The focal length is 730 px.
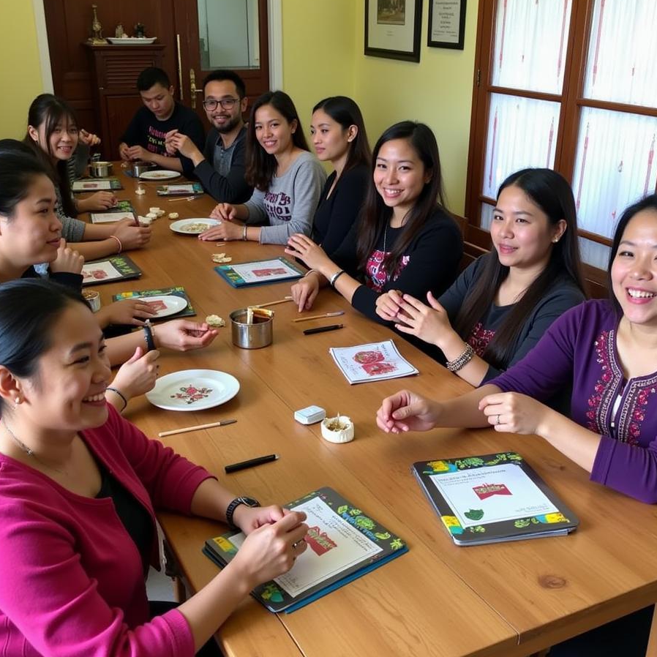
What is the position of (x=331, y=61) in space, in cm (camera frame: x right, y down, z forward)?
(3, -208, 572)

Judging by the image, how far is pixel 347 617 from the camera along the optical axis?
1.02 metres

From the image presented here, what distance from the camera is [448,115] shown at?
460 centimetres

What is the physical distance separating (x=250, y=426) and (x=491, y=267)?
0.86 meters

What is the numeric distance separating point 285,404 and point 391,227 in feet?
3.45

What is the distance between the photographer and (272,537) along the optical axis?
1.07 metres

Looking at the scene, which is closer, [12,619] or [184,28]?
[12,619]

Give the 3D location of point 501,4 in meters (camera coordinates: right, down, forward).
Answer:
(0.95, -1.78, 4.01)

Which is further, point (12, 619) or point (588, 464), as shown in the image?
point (588, 464)

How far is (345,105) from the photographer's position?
2947mm

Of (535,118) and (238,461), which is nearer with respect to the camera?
(238,461)

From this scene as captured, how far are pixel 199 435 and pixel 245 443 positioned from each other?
0.11m

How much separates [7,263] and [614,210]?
2701 mm

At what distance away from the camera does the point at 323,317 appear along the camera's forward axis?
2.19m

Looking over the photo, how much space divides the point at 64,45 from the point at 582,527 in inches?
197

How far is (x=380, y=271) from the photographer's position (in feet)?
8.09

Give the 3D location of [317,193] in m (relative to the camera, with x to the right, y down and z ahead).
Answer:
(-0.04, -0.58, 3.13)

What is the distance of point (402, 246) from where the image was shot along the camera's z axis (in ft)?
7.77

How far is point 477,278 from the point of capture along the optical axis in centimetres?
209

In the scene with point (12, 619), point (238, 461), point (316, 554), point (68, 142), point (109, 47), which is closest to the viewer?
point (12, 619)

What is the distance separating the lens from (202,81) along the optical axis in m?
5.53

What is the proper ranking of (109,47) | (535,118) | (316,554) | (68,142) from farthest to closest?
(109,47) > (535,118) > (68,142) > (316,554)

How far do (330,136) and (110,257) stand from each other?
3.26 ft
